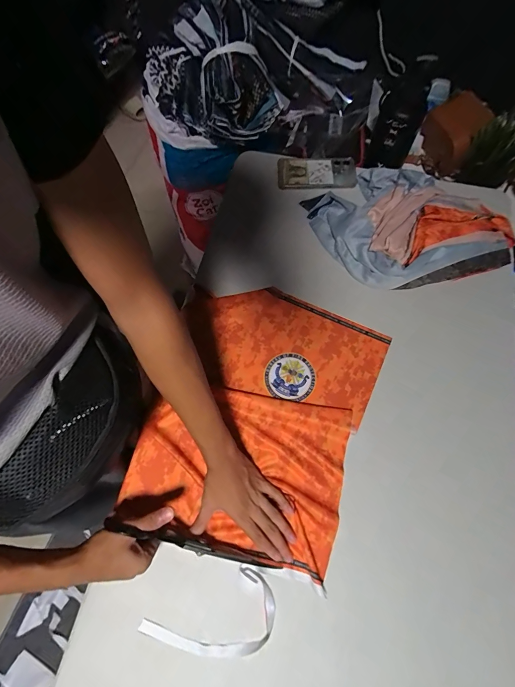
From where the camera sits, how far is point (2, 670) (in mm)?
1002

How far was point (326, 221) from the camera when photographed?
677 millimetres

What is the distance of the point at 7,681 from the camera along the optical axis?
0.988 meters

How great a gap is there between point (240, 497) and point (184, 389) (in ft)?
0.642

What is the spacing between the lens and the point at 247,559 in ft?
1.500

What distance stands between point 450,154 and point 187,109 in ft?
2.072

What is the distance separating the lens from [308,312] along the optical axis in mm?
615

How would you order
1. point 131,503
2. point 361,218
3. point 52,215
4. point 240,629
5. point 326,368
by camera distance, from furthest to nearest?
point 361,218, point 326,368, point 131,503, point 240,629, point 52,215

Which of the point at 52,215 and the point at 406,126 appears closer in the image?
the point at 52,215

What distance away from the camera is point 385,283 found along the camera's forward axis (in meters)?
0.621

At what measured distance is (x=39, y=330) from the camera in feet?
0.849

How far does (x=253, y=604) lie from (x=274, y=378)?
1.051ft

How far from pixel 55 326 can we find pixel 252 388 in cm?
34.5

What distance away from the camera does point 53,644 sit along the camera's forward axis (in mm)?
1023

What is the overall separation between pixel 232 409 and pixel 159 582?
260mm

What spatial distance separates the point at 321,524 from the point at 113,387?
355mm

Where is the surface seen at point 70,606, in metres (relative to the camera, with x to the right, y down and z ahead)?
(-0.597, 0.841, 1.058)

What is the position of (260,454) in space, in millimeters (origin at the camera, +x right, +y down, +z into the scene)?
(4, 175, 522)

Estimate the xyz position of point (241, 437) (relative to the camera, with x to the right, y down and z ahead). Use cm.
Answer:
(-2.5, 15.1, 53.2)

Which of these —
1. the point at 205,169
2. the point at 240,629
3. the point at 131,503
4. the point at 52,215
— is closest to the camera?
the point at 52,215

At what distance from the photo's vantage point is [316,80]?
2.523 feet

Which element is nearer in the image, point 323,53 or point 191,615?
point 191,615

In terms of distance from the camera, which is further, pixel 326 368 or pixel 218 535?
pixel 326 368
